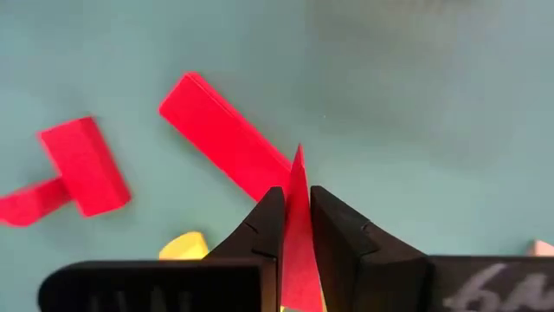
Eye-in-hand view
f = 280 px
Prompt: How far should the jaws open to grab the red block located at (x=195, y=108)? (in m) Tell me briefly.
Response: Somewhere near 0.032 m.

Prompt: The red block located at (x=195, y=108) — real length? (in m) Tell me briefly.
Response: around 0.082 m

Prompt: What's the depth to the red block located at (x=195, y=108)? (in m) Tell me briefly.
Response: The depth is 0.161 m.

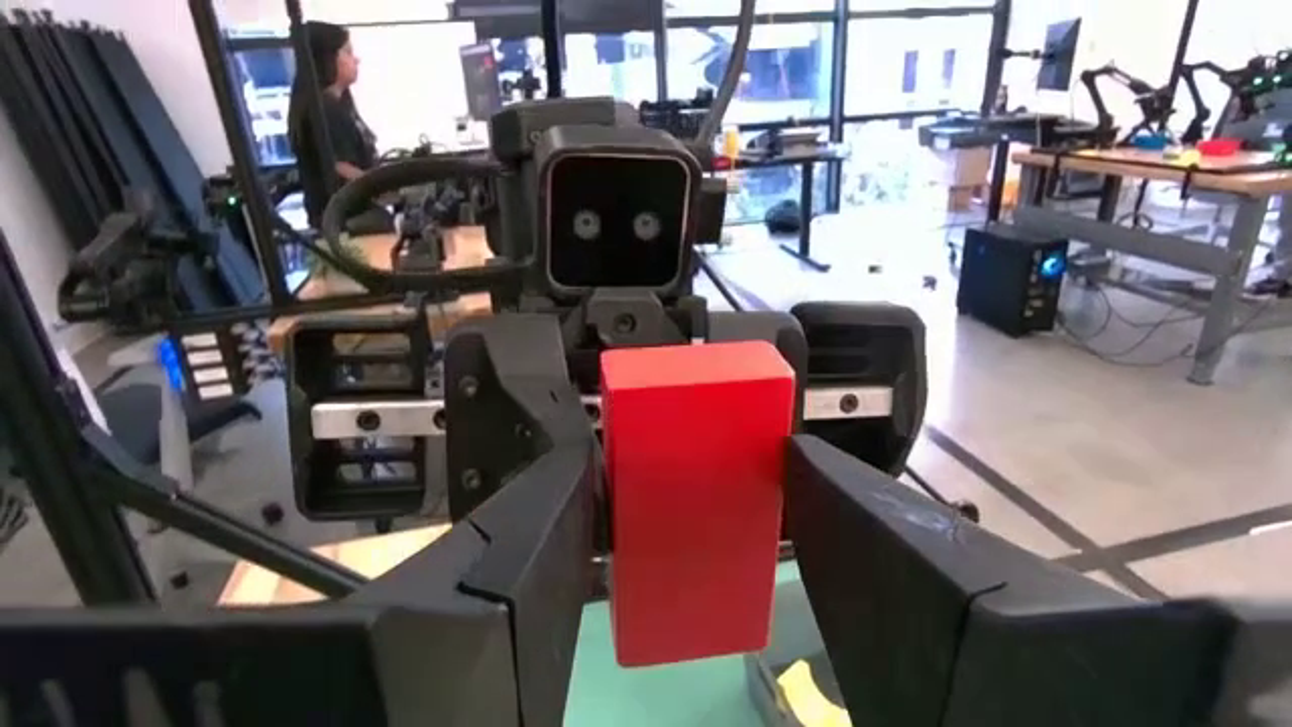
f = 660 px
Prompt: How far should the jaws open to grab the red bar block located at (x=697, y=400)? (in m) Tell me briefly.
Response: Somewhere near 0.028 m.

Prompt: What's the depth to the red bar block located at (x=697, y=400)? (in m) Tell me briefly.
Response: The depth is 0.096 m.

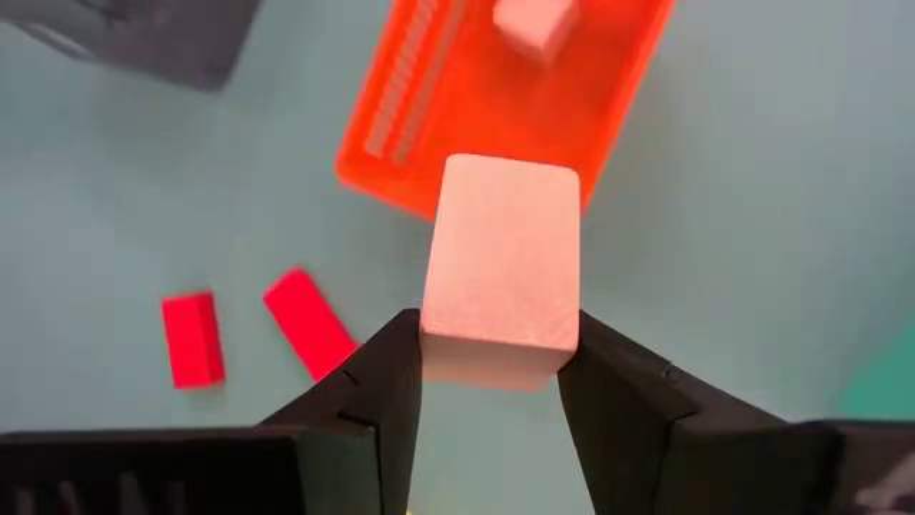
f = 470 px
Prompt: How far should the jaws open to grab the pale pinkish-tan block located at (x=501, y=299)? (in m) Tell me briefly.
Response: Somewhere near 0.030 m.

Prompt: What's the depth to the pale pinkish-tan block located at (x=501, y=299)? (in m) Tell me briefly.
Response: The depth is 0.090 m.

